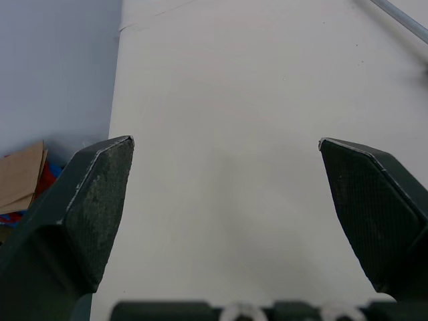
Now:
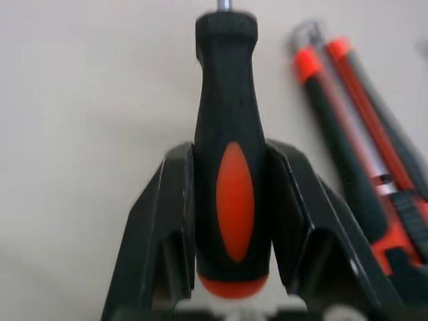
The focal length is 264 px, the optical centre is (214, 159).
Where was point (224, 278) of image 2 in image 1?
moved
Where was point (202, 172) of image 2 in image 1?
moved
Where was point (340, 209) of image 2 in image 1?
on the gripper
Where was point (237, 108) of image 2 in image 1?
moved
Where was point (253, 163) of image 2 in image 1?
moved
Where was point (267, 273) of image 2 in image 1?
on the gripper
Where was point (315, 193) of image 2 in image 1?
on the gripper
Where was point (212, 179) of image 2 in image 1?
moved
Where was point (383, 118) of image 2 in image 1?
out of view
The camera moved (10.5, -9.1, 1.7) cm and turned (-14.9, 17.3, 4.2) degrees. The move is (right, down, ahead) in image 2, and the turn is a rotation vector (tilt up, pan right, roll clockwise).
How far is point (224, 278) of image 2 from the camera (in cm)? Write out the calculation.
In image 1: it moved, so can't triangulate
Depth: about 7.5 cm
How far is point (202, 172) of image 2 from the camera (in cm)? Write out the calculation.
In image 1: it moved, so can't triangulate
Depth: about 7.6 cm
